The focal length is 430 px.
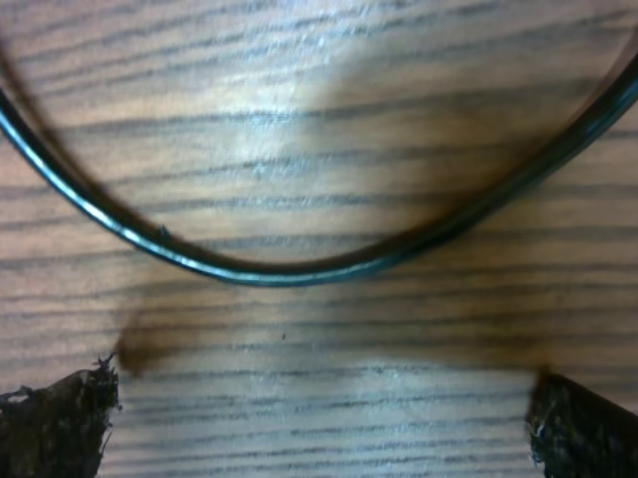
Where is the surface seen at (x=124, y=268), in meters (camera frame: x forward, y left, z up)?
(0.099, 0.044, -0.007)

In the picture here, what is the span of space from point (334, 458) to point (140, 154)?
0.085 meters

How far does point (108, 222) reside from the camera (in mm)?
94

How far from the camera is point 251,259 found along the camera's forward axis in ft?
0.310

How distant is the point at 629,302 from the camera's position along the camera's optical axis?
3.41 inches

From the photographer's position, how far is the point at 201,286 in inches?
3.86

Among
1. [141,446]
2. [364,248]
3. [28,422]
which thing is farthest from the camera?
[141,446]

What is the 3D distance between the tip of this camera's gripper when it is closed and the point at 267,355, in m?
0.017

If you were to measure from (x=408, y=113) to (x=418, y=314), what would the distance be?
42 mm

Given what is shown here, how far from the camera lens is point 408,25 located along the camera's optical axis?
7.7 cm

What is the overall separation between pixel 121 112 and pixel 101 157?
0.011 meters

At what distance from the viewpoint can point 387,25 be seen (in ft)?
0.255

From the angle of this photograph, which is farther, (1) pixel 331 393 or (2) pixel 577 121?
(1) pixel 331 393

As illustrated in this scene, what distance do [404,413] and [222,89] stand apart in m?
0.082

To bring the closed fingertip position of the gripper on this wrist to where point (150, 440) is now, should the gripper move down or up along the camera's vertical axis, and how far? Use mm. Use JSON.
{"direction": "down", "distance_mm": 18}

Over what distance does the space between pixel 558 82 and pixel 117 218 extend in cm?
9.2

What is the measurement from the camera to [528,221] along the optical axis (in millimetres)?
84

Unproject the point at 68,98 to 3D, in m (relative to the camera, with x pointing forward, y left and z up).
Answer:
(0.090, 0.052, 0.029)

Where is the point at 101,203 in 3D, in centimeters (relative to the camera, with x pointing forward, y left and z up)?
(9.4, 4.7, 0.8)

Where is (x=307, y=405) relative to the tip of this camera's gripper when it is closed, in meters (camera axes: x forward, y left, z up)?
(0.009, 0.004, -0.006)

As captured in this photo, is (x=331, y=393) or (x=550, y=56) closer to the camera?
(x=550, y=56)

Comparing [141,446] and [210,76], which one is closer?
[210,76]

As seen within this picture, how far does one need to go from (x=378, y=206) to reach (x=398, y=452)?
0.061 meters

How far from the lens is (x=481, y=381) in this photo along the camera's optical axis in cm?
9.6

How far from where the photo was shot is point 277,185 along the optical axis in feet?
0.292

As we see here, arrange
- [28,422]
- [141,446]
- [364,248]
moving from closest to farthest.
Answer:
[28,422] < [364,248] < [141,446]

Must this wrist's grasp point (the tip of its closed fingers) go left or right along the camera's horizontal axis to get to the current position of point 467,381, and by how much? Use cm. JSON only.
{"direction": "right", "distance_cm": 3.2}
